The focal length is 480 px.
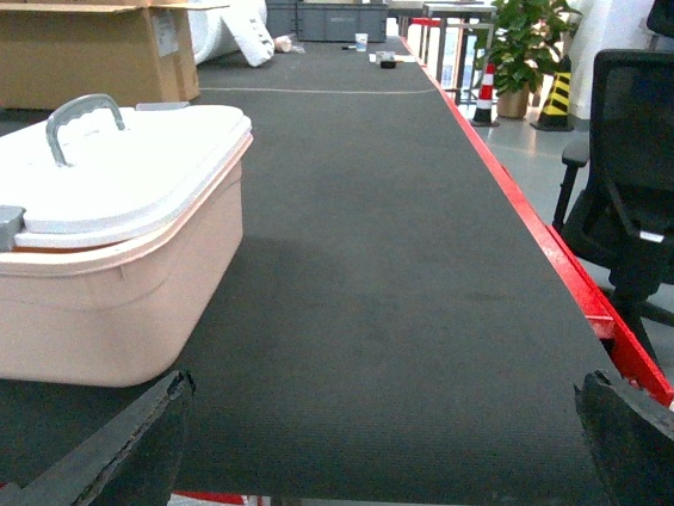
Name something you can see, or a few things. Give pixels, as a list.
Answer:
- black office chair (654,159)
- potted plant (529,34)

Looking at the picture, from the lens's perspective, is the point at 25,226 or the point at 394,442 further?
the point at 394,442

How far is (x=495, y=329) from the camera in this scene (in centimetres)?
46.3

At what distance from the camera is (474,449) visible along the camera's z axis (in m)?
0.35

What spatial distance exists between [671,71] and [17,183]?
4.671ft

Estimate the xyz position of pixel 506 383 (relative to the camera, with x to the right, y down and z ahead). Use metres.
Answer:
(0.143, 0.111, 0.399)

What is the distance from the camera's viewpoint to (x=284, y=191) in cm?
79.3

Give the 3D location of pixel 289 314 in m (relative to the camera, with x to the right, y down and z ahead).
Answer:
(-0.049, 0.063, 0.485)

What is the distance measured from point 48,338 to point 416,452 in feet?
0.94

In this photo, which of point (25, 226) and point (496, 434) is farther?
point (496, 434)

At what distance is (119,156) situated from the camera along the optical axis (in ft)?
1.35

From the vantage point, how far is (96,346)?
0.35 metres

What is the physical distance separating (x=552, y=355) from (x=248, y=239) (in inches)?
15.35

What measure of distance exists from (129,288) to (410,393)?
0.761 feet

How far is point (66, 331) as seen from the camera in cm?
34.2

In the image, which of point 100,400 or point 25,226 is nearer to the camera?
point 25,226

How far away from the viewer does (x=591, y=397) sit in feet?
0.31

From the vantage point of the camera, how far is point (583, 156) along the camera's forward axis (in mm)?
1589
